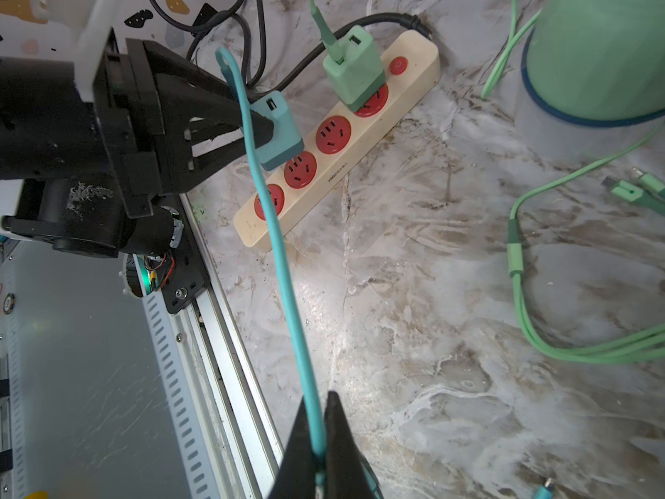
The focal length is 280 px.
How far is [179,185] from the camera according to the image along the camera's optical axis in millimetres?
181

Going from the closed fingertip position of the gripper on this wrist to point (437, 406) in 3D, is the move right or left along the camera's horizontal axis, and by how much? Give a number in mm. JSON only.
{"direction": "right", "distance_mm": 85}

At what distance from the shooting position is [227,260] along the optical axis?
334 mm

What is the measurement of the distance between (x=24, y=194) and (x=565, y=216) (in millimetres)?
444

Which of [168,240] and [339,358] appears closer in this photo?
[339,358]

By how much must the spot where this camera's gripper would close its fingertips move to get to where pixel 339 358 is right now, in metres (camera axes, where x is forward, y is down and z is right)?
(0.165, 0.044, 0.009)

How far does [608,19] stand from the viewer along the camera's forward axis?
128 millimetres

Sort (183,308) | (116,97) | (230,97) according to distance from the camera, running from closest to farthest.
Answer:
1. (116,97)
2. (230,97)
3. (183,308)

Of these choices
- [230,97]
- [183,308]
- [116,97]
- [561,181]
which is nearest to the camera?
[116,97]

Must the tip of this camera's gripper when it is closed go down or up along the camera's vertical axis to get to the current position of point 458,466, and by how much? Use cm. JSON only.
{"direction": "down", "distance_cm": 10.0}

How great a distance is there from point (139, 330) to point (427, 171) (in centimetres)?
40.5

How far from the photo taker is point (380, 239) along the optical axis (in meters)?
0.264

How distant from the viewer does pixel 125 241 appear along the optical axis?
30.5 centimetres

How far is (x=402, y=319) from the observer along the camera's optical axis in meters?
0.245

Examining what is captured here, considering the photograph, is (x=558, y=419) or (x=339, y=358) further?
(x=339, y=358)

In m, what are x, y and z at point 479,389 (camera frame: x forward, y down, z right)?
(0.216, 0.098, 0.110)

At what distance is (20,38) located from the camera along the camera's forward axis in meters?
0.379

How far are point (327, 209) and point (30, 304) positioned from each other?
62.1 centimetres

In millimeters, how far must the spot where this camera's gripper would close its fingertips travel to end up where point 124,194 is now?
150

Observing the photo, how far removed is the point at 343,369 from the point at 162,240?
26.7cm

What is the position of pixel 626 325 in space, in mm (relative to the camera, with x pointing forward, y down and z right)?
(191, 46, 192)

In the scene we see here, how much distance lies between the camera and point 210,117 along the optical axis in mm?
169

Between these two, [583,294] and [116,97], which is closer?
[116,97]

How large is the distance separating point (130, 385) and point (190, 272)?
169mm

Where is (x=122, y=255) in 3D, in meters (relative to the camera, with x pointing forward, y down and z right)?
(0.413, 0.009, -0.322)

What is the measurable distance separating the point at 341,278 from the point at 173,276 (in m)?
0.228

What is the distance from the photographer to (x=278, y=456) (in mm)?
267
